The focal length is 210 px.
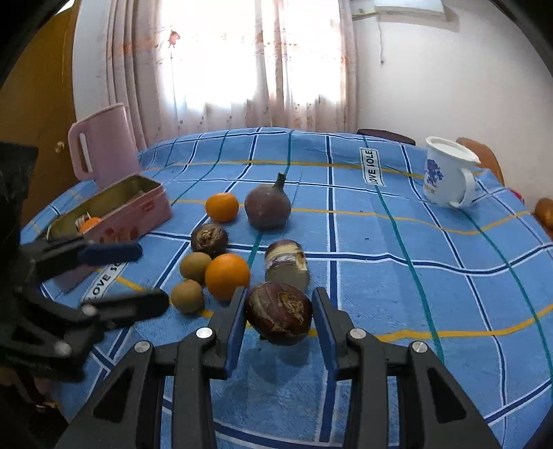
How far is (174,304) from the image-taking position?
14.0 centimetres

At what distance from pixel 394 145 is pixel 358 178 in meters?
0.120

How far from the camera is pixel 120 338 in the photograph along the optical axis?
118mm

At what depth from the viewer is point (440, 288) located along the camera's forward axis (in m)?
0.143

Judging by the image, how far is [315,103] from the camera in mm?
1650

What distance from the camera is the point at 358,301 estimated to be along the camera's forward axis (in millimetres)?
146

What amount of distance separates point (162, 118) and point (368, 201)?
3.709 ft

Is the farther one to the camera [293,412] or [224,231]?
[224,231]

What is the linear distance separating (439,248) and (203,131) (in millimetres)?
1300

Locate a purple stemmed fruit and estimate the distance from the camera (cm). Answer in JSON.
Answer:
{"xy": [268, 206], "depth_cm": 20.8}

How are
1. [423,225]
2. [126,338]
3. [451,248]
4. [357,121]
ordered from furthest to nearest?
[357,121] → [423,225] → [451,248] → [126,338]

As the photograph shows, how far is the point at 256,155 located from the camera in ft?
1.312

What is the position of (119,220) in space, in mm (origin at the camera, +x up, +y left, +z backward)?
(21, 190, -200)

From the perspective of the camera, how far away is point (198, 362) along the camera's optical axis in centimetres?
6.2

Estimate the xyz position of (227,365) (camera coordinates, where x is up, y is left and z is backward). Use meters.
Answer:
(-0.047, 0.019, -0.066)

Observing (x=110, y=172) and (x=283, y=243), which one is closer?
(x=283, y=243)

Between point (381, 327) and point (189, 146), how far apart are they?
0.520 meters

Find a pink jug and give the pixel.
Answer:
(102, 147)

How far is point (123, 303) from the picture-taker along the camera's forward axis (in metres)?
0.085

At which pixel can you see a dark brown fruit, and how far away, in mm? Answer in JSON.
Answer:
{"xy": [279, 318], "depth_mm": 97}
